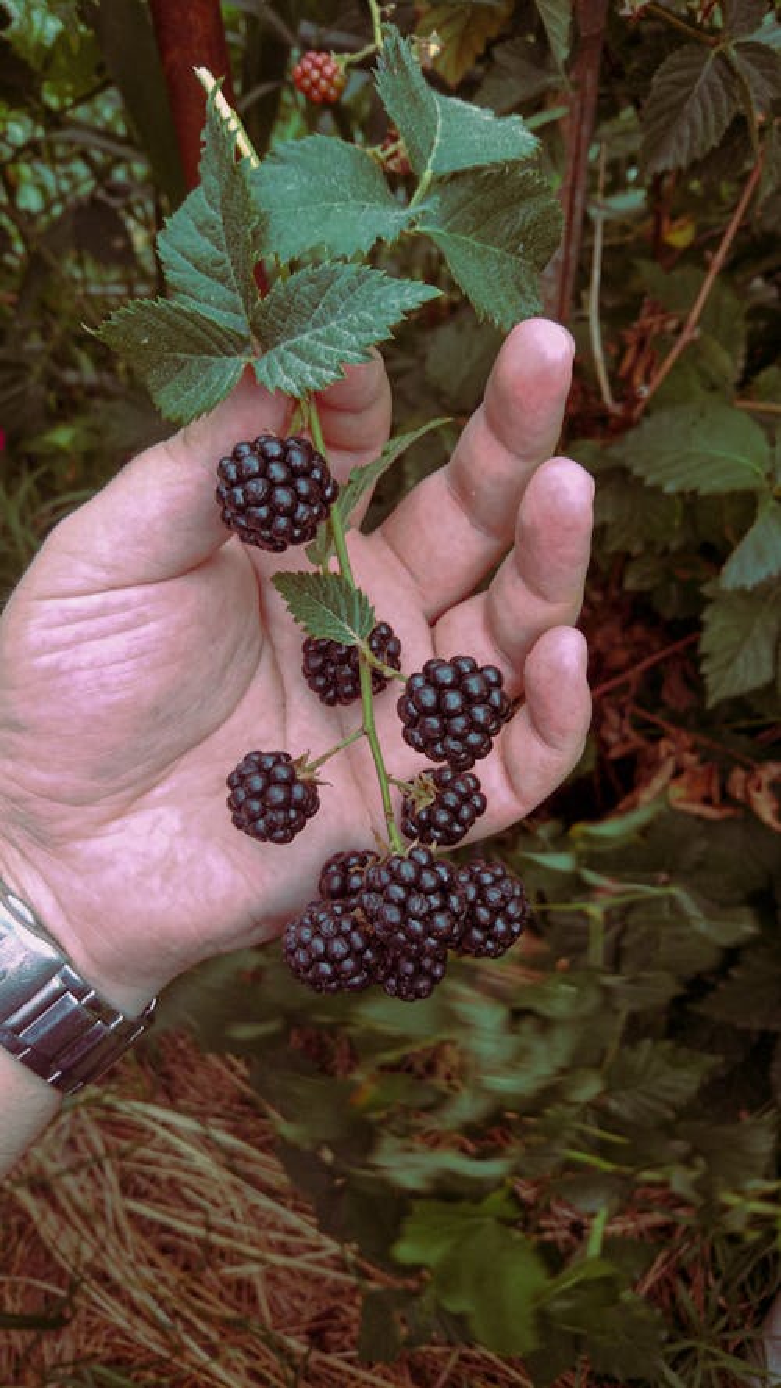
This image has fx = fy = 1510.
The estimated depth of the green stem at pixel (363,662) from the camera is 31.6 centimetres.
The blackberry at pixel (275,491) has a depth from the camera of 29.3 centimetres.
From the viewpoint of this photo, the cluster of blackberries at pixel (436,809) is 31.7 centimetres away.
